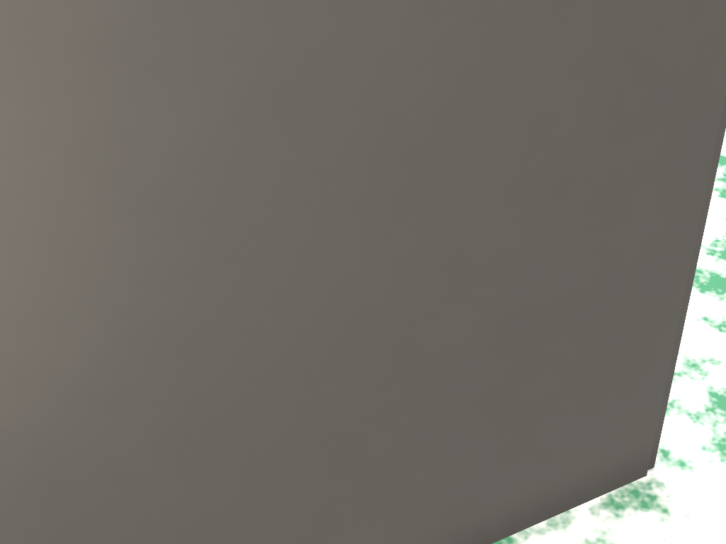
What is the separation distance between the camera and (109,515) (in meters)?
0.76

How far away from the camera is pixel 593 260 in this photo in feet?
2.76

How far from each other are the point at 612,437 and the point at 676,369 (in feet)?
0.48

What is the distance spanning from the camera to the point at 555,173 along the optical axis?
0.79 meters

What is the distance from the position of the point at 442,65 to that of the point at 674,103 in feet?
0.53

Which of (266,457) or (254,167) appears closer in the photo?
(254,167)

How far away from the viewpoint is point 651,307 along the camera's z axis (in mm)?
897

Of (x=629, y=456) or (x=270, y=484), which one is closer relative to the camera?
(x=270, y=484)

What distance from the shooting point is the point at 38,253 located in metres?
0.65

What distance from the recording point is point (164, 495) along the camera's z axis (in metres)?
0.77

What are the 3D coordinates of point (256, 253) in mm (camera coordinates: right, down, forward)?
(-49, -9, 710)

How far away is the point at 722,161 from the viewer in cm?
128.3

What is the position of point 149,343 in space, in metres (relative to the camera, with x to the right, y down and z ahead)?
(-0.097, 0.033, 0.709)

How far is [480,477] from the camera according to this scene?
2.978 feet

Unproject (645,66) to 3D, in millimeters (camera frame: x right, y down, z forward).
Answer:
(141, -102, 773)

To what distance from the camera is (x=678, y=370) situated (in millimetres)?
1082

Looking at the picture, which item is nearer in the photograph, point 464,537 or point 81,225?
point 81,225

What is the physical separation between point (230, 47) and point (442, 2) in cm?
10.3

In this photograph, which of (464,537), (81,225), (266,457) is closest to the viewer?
(81,225)

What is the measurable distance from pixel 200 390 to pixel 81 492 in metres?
0.07

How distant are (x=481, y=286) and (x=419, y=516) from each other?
165 millimetres

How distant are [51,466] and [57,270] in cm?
11.3

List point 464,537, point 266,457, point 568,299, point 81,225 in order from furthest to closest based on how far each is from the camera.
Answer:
point 464,537
point 568,299
point 266,457
point 81,225
